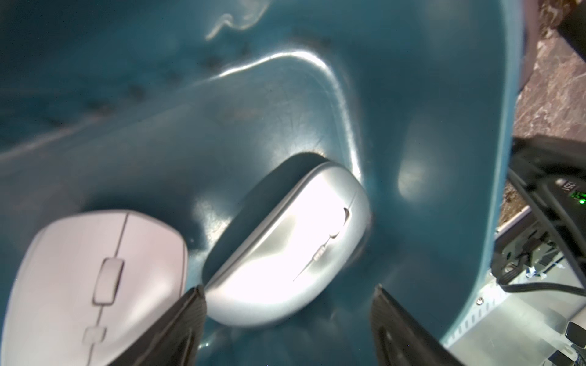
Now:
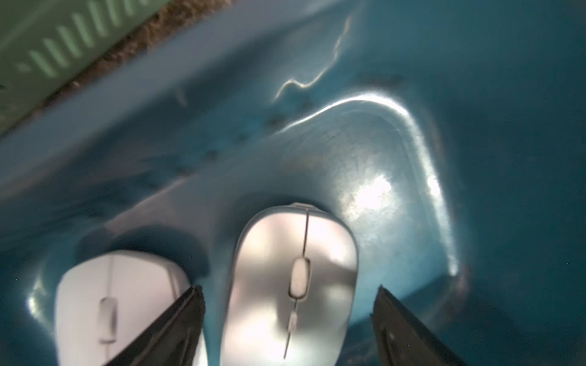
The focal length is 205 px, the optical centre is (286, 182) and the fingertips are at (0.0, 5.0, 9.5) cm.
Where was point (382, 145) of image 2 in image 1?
[313, 105]
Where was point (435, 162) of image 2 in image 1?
[354, 124]
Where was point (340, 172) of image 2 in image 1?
[277, 127]
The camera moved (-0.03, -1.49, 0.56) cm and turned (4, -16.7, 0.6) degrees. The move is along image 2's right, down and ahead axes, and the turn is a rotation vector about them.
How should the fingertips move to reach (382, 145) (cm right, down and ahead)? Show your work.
Match in image 1: (313, 105)
Lens distortion: small, but non-square pixels can throw off triangulation
Depth by eye: about 9.4 cm
Right of the camera = (x - centre x) * depth / focal length = (382 - 286) * 9.4 / 205 = 4.4 cm
Down from the camera = (y - centre y) * depth / focal length = (145 - 182) * 9.4 / 205 = -1.7 cm
From the fingertips = (right, down, depth) - fingertips = (4.4, -1.7, 9.4) - (0.0, 5.0, 9.5) = (4.4, -6.7, -0.1) cm
If I closed now, would that point be between the fingertips? no
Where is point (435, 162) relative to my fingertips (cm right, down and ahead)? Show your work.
Match in image 1: (354, 124)
Lens distortion: small, but non-square pixels can throw off triangulation
Depth by eye: about 9.8 cm
Right of the camera = (x - centre x) * depth / focal length = (435 - 286) * 9.8 / 205 = 7.1 cm
Down from the camera = (y - centre y) * depth / focal length = (162 - 182) * 9.8 / 205 = -1.0 cm
From the fingertips = (right, down, depth) - fingertips = (7.1, -1.0, 9.8) - (0.0, 5.0, 9.5) = (7.1, -6.0, 0.3) cm
If I closed now, would that point be between the fingertips? no
